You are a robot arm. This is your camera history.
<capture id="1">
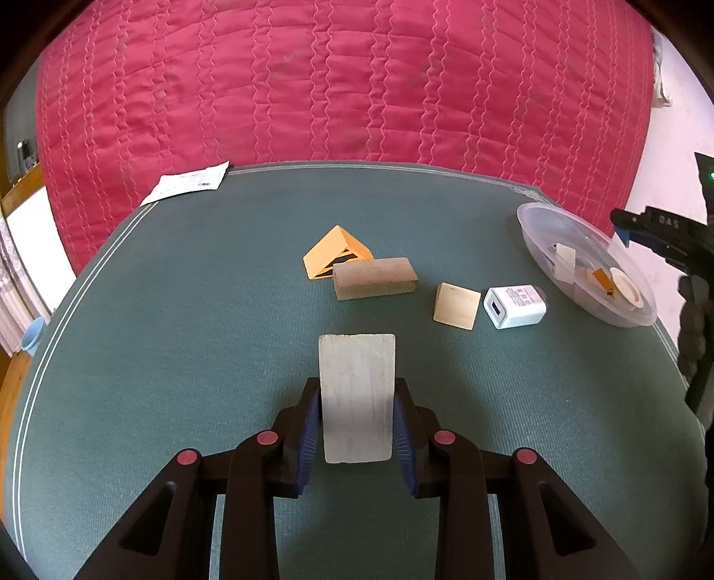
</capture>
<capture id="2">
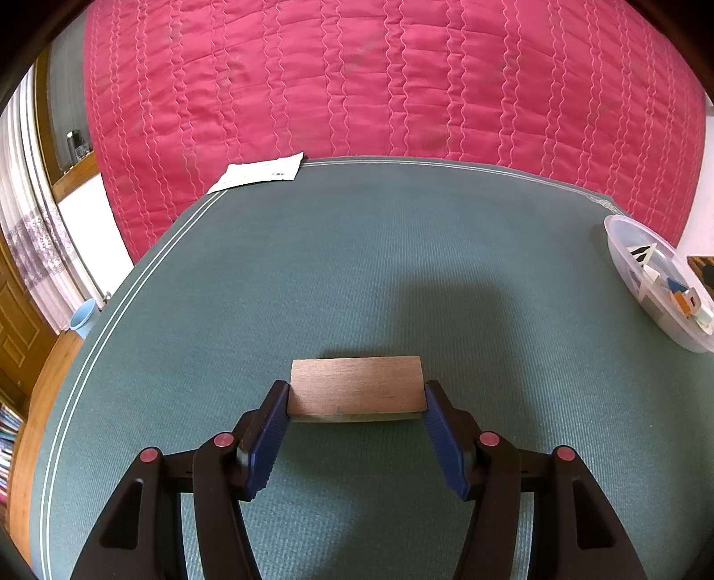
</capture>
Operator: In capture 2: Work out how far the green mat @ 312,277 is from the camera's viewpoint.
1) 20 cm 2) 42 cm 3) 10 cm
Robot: 1)
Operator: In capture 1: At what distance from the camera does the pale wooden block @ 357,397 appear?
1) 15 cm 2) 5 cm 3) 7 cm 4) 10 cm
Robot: 4)
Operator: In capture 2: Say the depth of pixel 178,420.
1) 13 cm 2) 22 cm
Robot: 1)
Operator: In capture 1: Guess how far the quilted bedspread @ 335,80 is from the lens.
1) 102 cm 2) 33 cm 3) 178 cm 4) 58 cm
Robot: 2)
